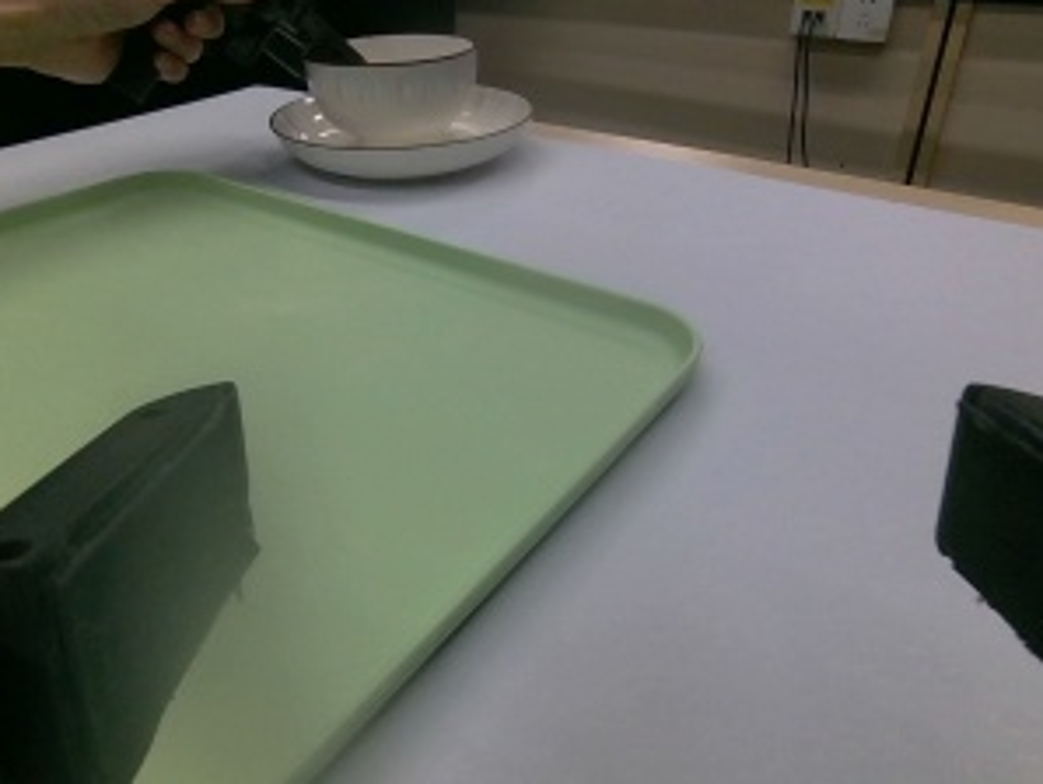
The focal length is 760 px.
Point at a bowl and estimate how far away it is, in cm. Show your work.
Location: (397, 96)
Edge pixels: (309, 89), (474, 89)
Apparent size = 474 − 309 = 165 px
True size ≈ 10.6 cm
Depth = focal length × true size / apparent size = 760 × 10.6 / 165 = 48.8 cm
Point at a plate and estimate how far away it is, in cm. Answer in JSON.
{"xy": [428, 162], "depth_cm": 45.9}
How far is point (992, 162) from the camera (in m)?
1.332
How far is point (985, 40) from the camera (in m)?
1.268
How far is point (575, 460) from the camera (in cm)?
24.4
